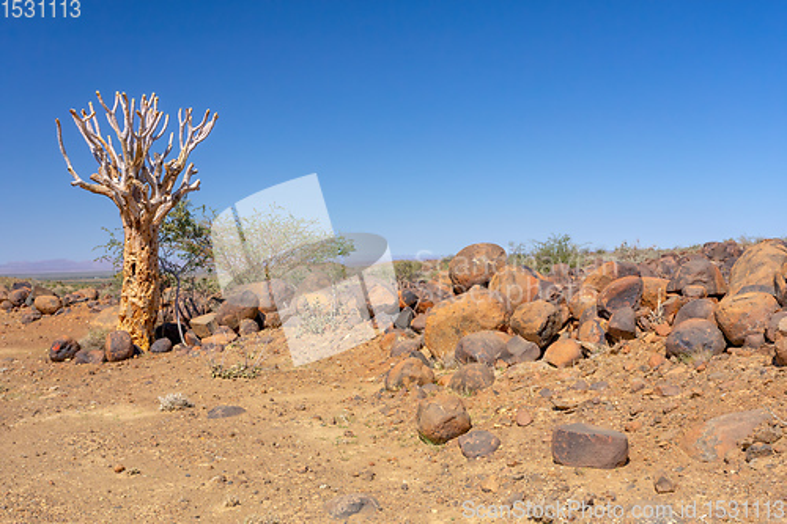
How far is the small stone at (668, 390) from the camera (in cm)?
571.7
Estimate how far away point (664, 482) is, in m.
4.21
